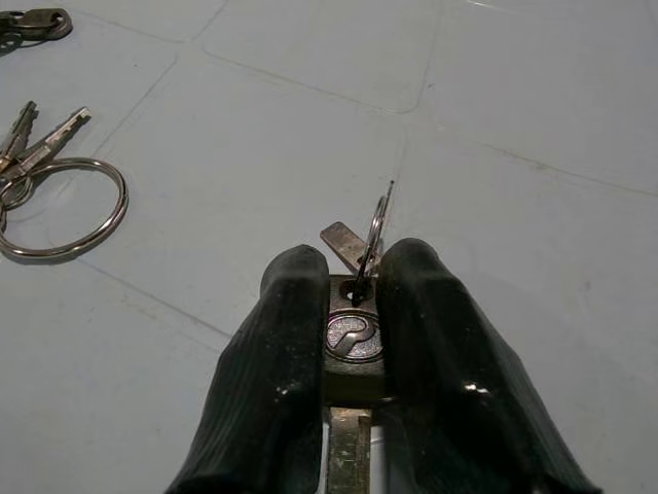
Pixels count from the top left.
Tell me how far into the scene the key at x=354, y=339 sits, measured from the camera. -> ~96 mm.
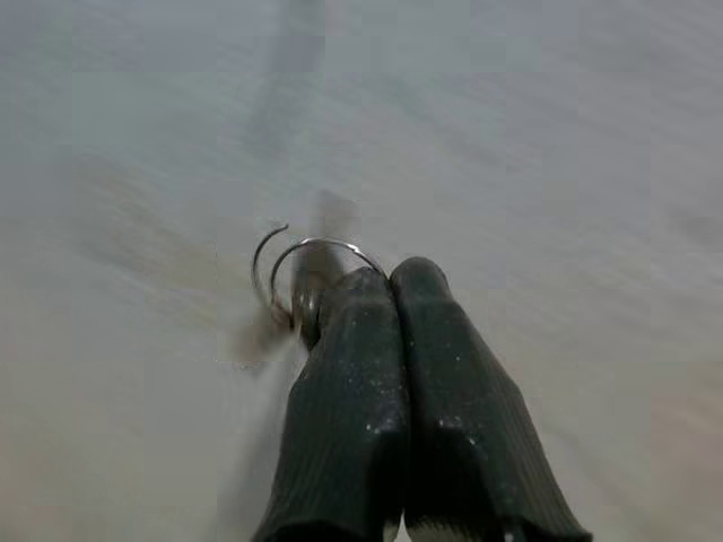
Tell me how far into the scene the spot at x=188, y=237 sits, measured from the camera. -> ~182 mm.
